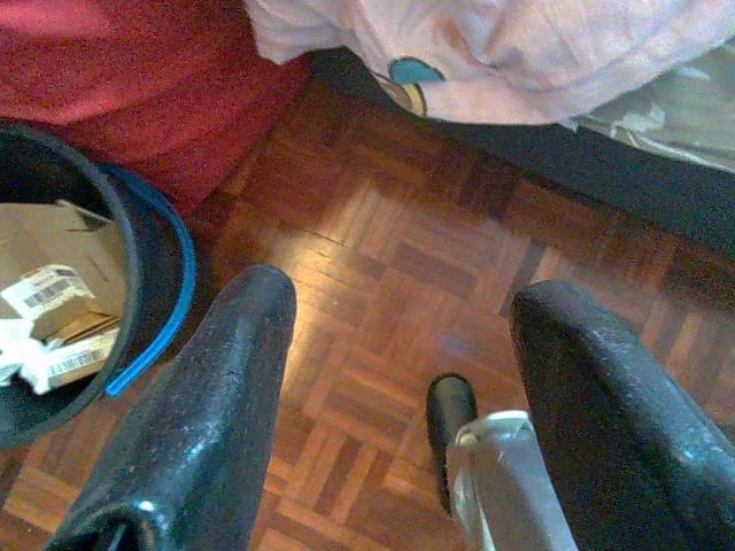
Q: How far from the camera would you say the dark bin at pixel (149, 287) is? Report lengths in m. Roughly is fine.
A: 0.40 meters.
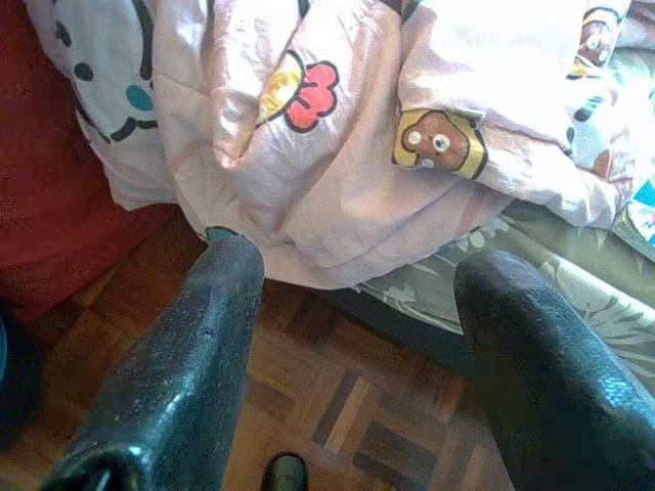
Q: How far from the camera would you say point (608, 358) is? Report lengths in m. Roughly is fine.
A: 0.06 meters.
